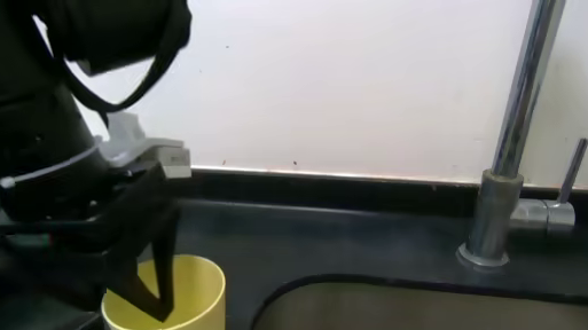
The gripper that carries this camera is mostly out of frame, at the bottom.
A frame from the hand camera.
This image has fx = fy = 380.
Taken left-right from the claw, the faucet at <481, 251> is located 7.4 inches to the right.
Along the gripper's pointing direction, the faucet at <481, 251> lies ahead of the fingertips by 9.4 inches.
